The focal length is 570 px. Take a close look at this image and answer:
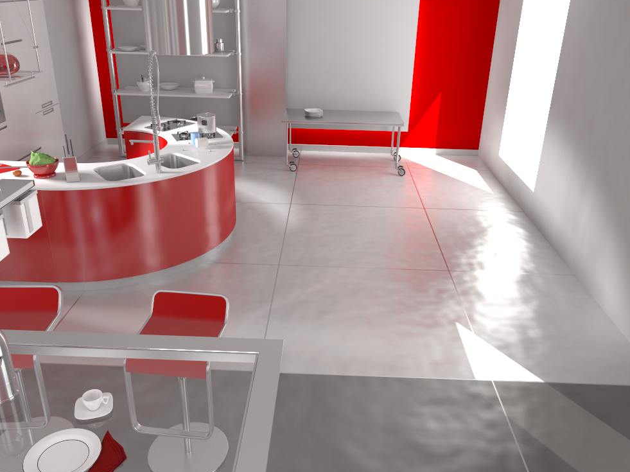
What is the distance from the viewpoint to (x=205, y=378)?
6.72 feet

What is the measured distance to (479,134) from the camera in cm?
824

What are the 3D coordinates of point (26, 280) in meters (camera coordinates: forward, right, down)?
(4.48, -2.27, 0.35)

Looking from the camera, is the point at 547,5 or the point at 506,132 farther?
the point at 506,132

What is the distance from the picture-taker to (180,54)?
518cm

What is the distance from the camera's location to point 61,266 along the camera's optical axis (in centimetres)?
442

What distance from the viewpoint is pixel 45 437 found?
175 cm

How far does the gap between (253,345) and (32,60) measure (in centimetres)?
549

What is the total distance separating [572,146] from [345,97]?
11.3ft

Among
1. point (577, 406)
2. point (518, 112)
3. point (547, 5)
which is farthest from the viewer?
point (518, 112)

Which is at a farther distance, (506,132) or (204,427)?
(506,132)

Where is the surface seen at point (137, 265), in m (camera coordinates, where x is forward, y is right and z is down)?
(4.57, -1.42, 0.24)

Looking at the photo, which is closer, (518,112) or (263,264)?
(263,264)

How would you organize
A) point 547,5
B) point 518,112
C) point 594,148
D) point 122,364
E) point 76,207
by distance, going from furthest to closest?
1. point 518,112
2. point 547,5
3. point 594,148
4. point 76,207
5. point 122,364

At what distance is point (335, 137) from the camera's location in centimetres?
831

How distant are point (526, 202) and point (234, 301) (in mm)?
3573

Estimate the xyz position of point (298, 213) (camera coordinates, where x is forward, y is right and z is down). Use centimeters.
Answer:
(615, -18, -24)

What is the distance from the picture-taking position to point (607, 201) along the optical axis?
4.45 meters

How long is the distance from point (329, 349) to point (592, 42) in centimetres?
341

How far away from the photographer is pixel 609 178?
14.5 feet

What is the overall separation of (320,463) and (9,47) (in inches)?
207

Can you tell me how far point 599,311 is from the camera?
14.6ft

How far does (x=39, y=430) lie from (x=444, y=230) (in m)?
4.62
